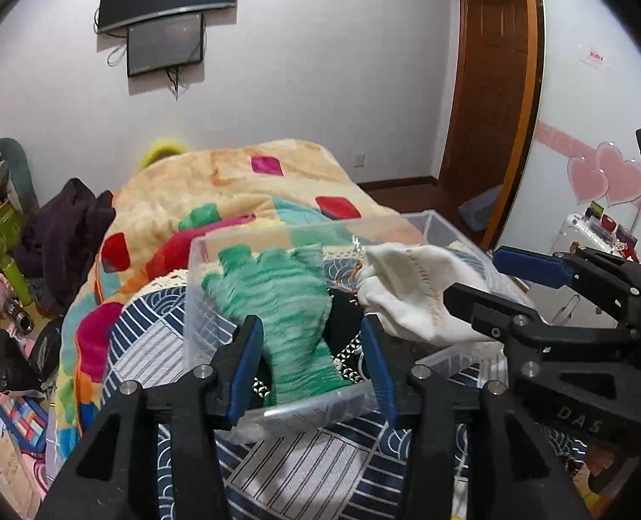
Which one is more in the foreground, point 344,128 or point 94,301? -> Point 94,301.
Is point 471,196 or is point 317,460 the farther one from the camera? -> Point 471,196.
Please report the distance between the lens and point 300,475. I need it in metres. -> 0.130m.
Point 520,126 — depth? I need it in metres. -> 0.812m.
